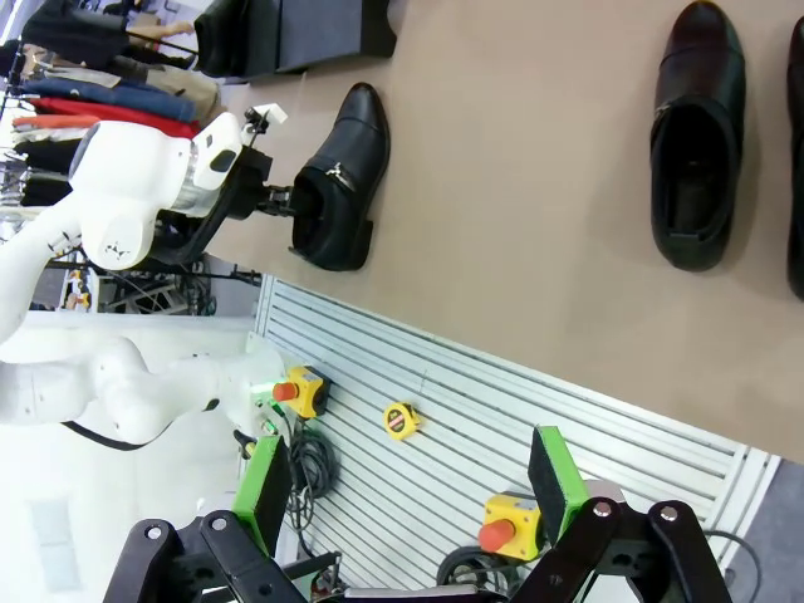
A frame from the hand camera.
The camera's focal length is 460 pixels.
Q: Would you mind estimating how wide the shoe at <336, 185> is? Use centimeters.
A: 10.3 centimetres.
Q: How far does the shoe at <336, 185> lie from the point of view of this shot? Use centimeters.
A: 56.5 centimetres.
